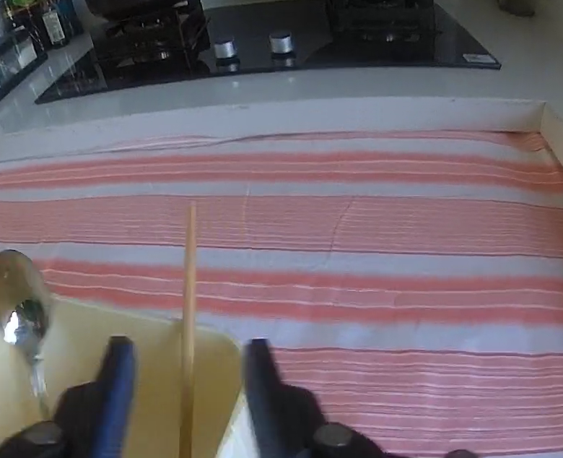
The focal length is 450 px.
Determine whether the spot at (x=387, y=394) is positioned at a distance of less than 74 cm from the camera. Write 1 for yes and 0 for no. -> 1
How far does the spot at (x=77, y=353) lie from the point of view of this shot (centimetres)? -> ~22.3 cm
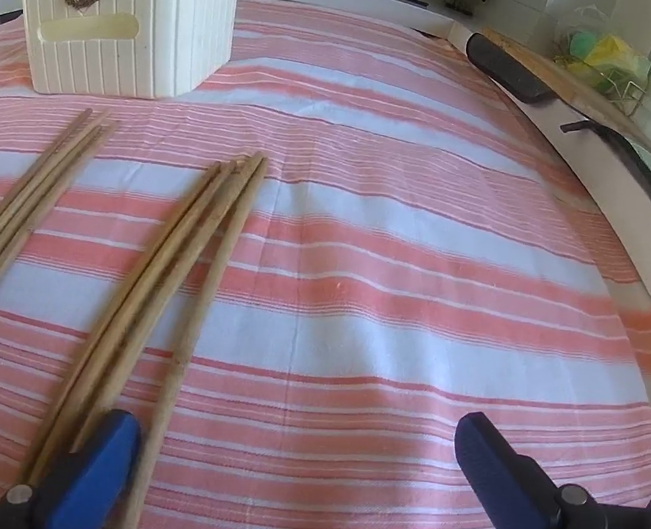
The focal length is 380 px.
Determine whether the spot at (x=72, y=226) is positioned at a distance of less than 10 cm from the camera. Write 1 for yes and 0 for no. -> 0
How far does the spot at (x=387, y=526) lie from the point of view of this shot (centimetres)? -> ~9.7 cm
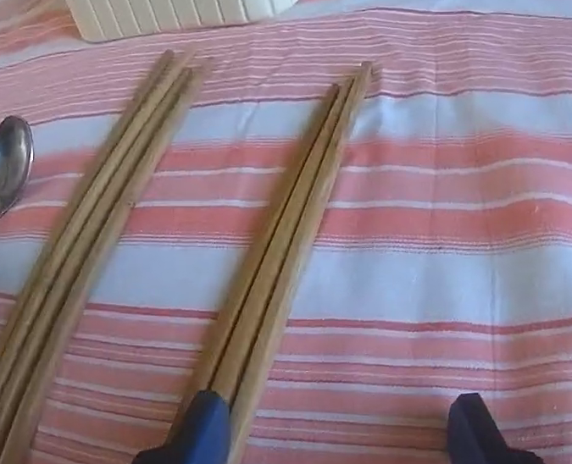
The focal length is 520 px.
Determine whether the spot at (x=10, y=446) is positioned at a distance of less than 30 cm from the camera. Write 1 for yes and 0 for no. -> 1
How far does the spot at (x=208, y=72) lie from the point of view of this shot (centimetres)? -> ~25.3 cm
